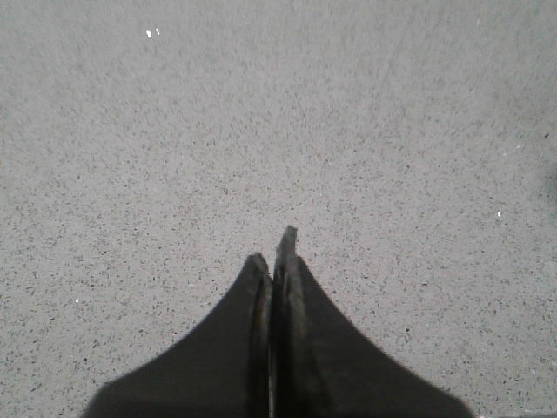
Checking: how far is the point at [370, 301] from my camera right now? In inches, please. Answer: Somewhere near 13.4 in.
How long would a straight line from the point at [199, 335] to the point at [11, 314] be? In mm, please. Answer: roughly 342 mm
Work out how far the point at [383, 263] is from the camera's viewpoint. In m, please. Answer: 0.360 m, roughly.
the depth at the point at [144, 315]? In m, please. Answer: 0.339 m.
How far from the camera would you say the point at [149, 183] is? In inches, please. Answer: 16.4 in, roughly.
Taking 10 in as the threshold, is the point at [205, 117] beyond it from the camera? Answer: yes
